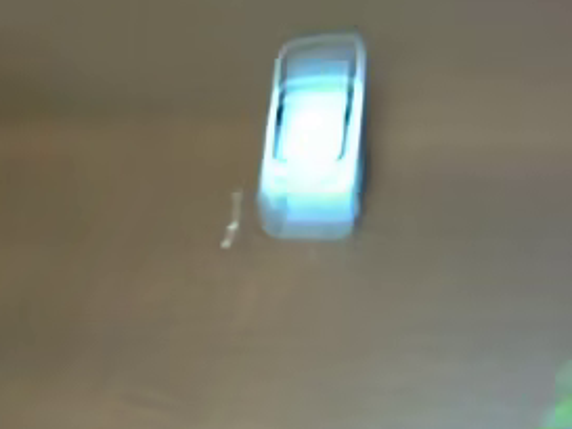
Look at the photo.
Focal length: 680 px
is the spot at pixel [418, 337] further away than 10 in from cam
yes
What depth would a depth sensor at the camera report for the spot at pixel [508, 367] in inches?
21.7 in
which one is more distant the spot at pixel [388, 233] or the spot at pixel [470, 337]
the spot at pixel [388, 233]
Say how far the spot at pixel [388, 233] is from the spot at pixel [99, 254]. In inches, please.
12.1 in
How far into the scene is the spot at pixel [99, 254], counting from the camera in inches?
28.7 in
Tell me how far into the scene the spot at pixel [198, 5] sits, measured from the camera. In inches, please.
28.2 in
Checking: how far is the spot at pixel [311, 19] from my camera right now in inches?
27.6 in
